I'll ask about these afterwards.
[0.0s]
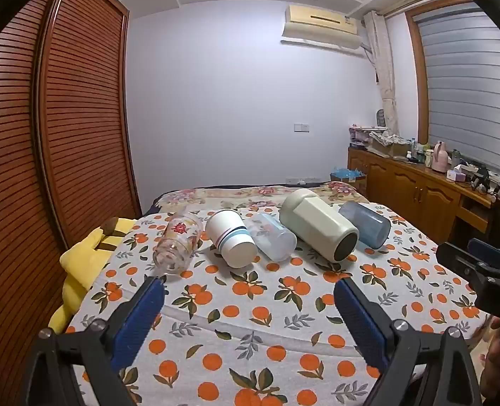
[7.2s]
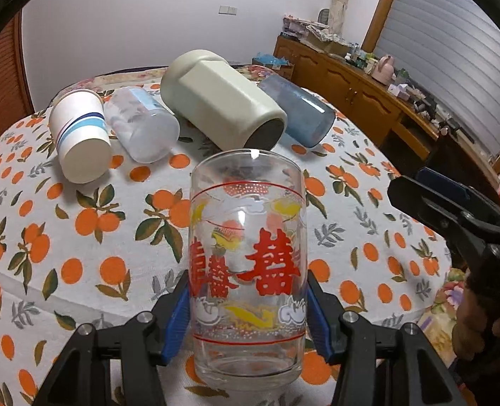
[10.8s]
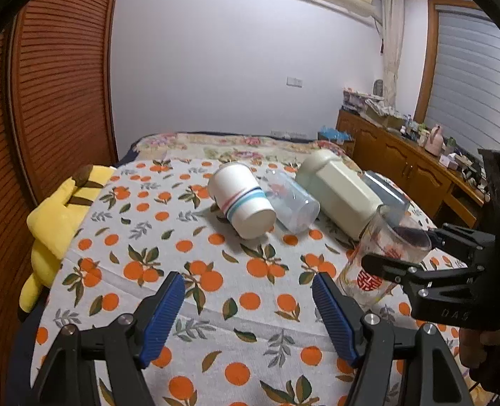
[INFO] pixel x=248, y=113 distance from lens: 2.071 m
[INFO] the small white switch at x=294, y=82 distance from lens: 1.931 m
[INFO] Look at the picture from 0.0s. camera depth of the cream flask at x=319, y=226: 0.327 m
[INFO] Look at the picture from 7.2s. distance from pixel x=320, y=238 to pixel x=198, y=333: 0.139 m
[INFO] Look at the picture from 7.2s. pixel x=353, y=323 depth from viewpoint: 0.066 m
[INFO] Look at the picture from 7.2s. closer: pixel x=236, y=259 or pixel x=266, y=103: pixel x=236, y=259
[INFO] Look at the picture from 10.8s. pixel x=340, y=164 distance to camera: 0.310 m
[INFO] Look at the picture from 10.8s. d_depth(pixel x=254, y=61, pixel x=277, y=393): 1.632 m
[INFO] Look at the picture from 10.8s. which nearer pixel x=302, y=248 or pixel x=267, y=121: pixel x=302, y=248
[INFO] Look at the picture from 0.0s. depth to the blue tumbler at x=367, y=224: 0.355 m
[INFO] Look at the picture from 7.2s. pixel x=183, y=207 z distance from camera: 0.173 m
